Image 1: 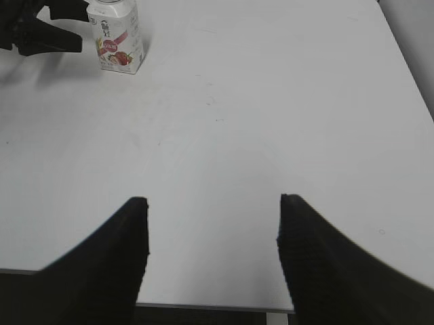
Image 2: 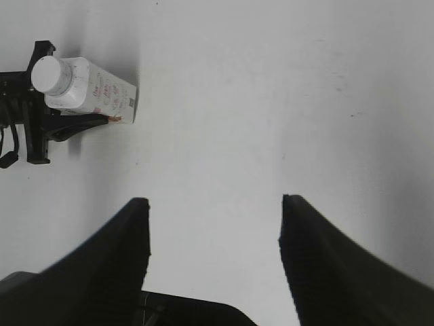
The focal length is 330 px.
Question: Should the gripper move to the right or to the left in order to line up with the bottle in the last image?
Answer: left

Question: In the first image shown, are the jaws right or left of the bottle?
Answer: right

